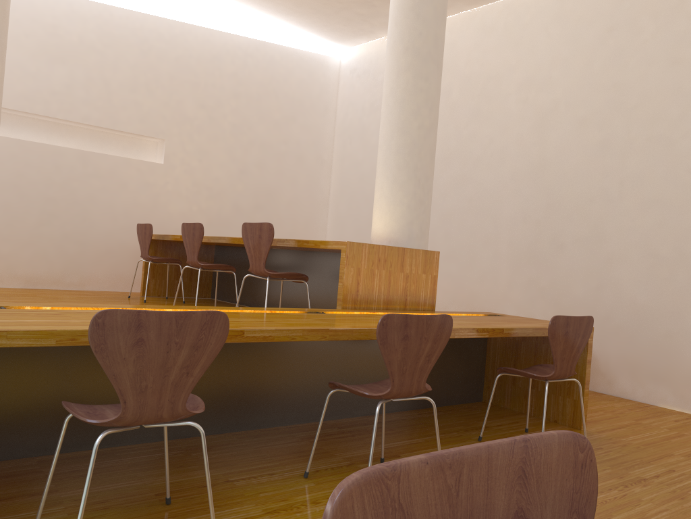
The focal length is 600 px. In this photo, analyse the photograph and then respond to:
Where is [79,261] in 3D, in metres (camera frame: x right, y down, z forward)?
(-2.63, 0.02, 5.93)

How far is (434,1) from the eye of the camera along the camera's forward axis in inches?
169

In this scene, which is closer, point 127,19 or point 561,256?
point 561,256

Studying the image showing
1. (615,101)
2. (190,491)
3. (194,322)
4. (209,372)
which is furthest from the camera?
(615,101)

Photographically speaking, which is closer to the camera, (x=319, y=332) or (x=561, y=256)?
(x=319, y=332)

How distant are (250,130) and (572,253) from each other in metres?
3.91

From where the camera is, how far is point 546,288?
17.1 feet

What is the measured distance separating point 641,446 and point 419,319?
1879 millimetres

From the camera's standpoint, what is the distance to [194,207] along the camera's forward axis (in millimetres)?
6647

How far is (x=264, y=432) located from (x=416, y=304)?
1.27 meters

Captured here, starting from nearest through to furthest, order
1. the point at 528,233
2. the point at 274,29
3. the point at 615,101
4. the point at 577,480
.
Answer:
the point at 577,480 < the point at 615,101 < the point at 528,233 < the point at 274,29

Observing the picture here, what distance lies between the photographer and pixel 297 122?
7.43 m

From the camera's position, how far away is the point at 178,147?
256 inches

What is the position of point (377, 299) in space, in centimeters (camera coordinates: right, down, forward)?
(19, 24, 351)

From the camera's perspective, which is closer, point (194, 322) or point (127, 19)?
point (194, 322)

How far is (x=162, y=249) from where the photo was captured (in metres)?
5.91

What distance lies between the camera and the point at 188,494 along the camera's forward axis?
6.96 feet

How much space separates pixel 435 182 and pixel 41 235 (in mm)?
3942

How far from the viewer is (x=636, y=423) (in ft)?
12.4

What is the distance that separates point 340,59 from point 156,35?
2.45 meters

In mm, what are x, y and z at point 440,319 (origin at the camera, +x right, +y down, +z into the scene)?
(364, 230, 2282)

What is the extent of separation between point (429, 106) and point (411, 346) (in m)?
2.56

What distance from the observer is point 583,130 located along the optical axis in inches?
198
